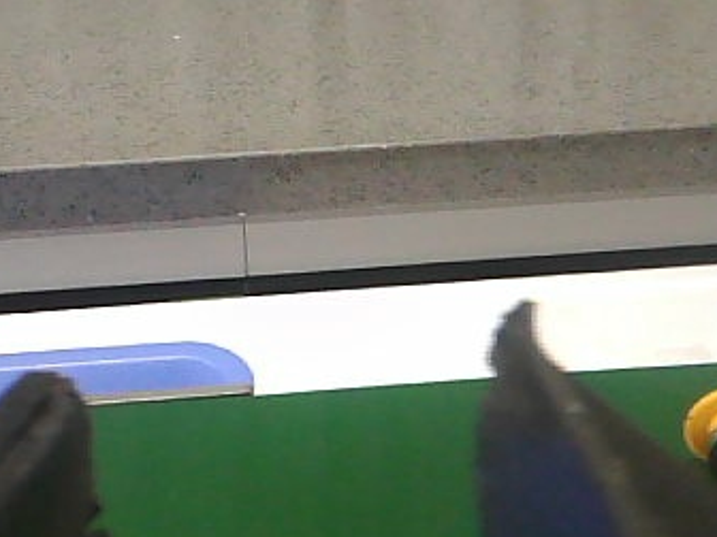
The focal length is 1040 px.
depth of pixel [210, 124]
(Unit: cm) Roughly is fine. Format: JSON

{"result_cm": 60}

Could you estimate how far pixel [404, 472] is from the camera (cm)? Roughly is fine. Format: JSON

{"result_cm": 40}

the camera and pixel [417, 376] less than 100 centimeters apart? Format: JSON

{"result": true}

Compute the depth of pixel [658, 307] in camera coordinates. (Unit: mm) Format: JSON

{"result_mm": 608}

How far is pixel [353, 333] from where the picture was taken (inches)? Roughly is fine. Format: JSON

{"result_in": 23}

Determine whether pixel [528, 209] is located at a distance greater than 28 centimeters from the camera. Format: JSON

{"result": true}

